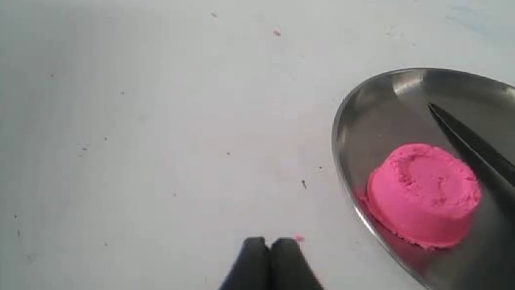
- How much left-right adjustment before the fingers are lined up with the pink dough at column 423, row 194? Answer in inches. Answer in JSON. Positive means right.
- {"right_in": 3.8}
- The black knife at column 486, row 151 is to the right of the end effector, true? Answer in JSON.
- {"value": true}
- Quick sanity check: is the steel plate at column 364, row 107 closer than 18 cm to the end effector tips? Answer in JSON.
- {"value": false}
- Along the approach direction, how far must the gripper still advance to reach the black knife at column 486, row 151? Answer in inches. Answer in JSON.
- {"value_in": 10.5}
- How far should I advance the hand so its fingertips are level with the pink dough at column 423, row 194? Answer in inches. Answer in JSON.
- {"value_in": 6.8}
